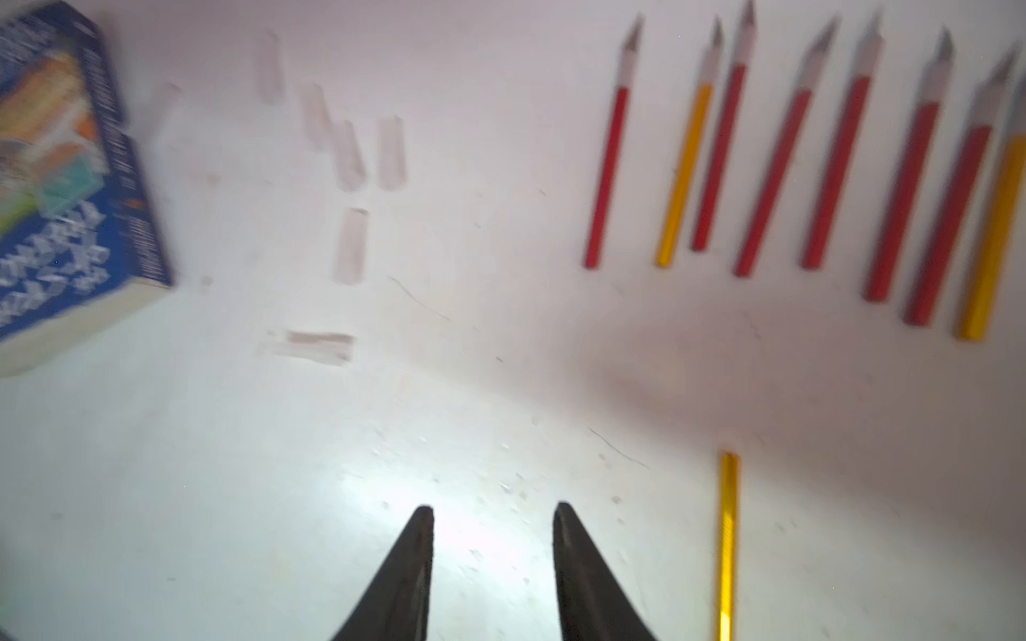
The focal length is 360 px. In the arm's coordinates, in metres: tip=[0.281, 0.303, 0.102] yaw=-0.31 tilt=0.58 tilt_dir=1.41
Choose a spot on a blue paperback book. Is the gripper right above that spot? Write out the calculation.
Blue paperback book: at (83, 265)
Where the gripper would land: (515, 443)
Gap right in the picture ≈ -0.249 m
Gap up in the picture ≈ 0.089 m
Picture right, in the arm's axes = (cos(yaw), sin(yaw)) = (cos(-0.31), sin(-0.31)) = (0.952, -0.305)
Picture up, in the arm's axes = (-sin(yaw), cos(yaw)) = (0.305, 0.952)
Move = gap right · picture right + gap up · picture up = -0.249 · (0.952, -0.305) + 0.089 · (0.305, 0.952) = (-0.210, 0.161) m
Target = tip + move = (0.281, 0.303) + (-0.210, 0.161) = (0.071, 0.464) m
Length of the move = √((-0.210)² + 0.161²) = 0.265 m
Lined up (within 0.02 m)? 0.265 ≥ 0.02, so no
